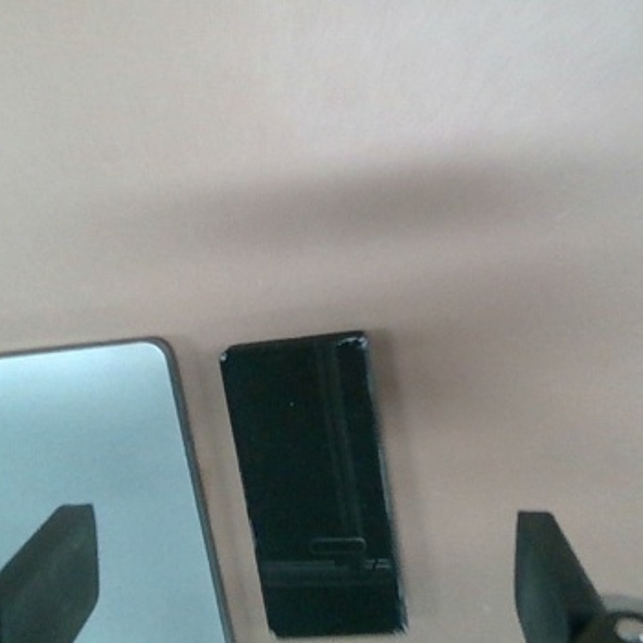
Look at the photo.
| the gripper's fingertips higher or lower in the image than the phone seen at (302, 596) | Higher |
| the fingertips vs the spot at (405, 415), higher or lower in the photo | Lower |
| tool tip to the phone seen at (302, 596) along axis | 174 millimeters |
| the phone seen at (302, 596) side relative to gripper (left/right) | Left |
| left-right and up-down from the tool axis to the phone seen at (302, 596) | Left by 17 millimeters, down by 124 millimeters |
